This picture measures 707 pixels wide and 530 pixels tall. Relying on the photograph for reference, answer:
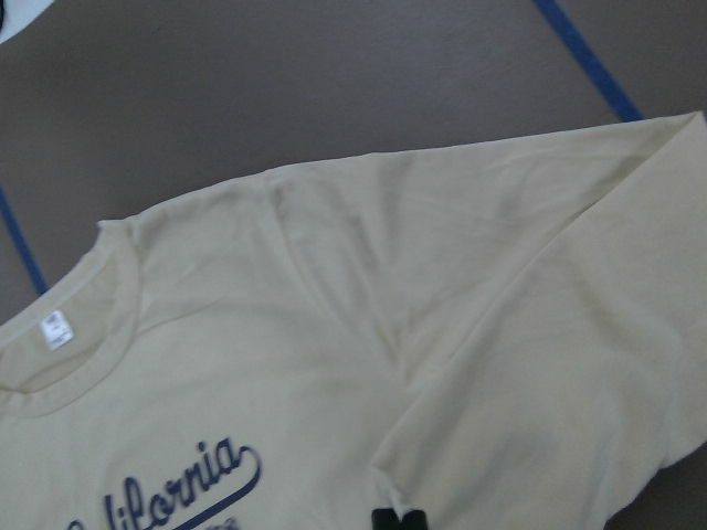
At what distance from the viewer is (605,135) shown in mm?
287

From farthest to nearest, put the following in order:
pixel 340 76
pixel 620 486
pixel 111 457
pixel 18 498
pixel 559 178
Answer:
pixel 18 498 → pixel 111 457 → pixel 340 76 → pixel 559 178 → pixel 620 486

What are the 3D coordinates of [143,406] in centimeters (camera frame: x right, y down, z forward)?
(-14.6, 9.9, 35.2)

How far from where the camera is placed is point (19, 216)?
39.7 cm

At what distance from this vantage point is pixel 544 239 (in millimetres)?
292

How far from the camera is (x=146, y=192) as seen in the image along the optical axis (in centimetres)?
36.7

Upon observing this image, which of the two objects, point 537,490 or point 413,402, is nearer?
point 537,490

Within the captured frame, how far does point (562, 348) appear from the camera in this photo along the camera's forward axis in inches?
10.56

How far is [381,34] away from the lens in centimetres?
32.5

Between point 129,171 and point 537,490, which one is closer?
point 537,490

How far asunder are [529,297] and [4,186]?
400mm

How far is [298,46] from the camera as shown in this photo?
1.117ft

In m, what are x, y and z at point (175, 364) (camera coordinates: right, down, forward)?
(-0.121, 0.069, 0.345)

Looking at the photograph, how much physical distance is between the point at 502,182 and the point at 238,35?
20.7 centimetres

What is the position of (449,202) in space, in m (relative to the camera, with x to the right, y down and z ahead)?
(0.057, -0.037, 0.309)

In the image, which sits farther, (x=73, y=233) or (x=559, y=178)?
(x=73, y=233)

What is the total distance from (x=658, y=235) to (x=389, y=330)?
15.4 centimetres

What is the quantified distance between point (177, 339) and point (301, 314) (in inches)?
3.79

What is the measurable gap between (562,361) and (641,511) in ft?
0.313

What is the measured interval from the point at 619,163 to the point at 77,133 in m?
0.373

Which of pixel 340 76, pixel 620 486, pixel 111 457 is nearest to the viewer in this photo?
pixel 620 486

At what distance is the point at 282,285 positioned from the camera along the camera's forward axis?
0.319m

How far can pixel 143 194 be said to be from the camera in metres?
0.367
